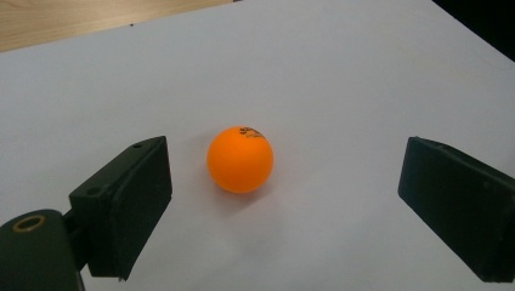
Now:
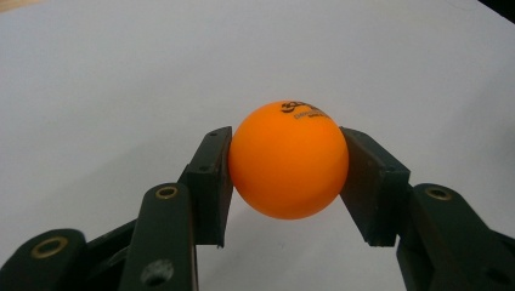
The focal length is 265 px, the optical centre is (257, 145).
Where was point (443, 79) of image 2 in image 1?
[478, 136]
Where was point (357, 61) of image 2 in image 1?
[394, 110]
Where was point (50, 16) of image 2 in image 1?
[115, 43]
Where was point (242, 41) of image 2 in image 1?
[286, 82]
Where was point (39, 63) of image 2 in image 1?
[102, 86]
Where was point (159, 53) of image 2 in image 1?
[210, 87]
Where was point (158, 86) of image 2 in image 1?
[207, 118]
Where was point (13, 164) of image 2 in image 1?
[71, 181]
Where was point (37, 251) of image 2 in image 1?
on the gripper
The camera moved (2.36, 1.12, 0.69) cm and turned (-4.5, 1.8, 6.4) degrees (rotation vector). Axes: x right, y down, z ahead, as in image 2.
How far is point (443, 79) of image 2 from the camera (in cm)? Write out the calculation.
Same point in image 1: (478, 136)
Lens distortion: small
Corrected for the turn = (478, 136) rotated by (4.5, -1.8, -6.4) degrees = (463, 92)
Shift in x = 463 - 443 = 20 px
Pixels from centre = 463 - 257 = 206 px
Depth = (focal length * move right - pixels from centre * move ahead) / shift = (265 * 2.36 - 206 * 0.69) / 20 = (625.4 - 142.14) / 20 = 483.26 / 20 = 24.2 cm
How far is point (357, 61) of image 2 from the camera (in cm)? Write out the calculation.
Same point in image 1: (394, 110)
Lens distortion: small
Corrected for the turn = (394, 110) rotated by (4.5, -1.8, -6.4) degrees = (380, 75)
Shift in x = 380 - 357 = 23 px
Pixels from centre = 380 - 257 = 123 px
Depth = (focal length * move right - pixels from centre * move ahead) / shift = (265 * 2.36 - 123 * 0.69) / 23 = (625.4 - 84.87) / 23 = 540.53 / 23 = 23.5 cm
